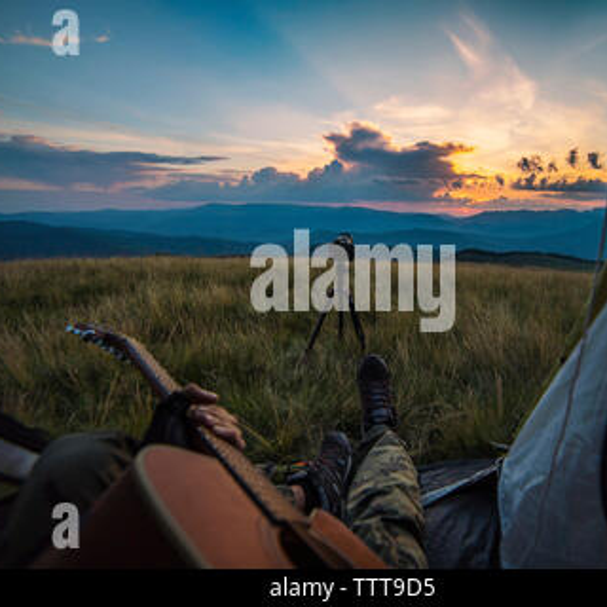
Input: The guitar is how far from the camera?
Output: roughly 65.7 cm
